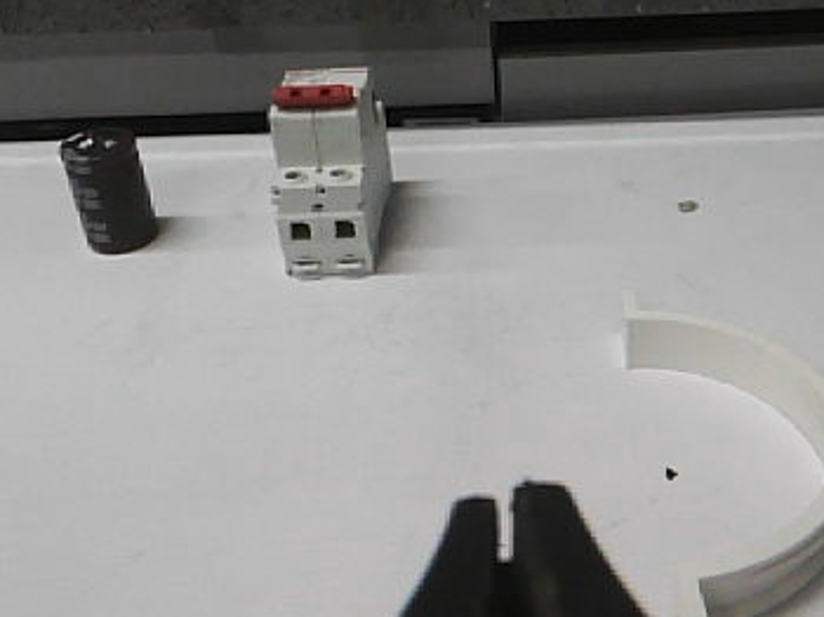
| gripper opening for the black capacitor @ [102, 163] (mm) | 28 |
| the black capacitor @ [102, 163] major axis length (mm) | 52 |
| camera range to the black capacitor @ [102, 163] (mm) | 467 |
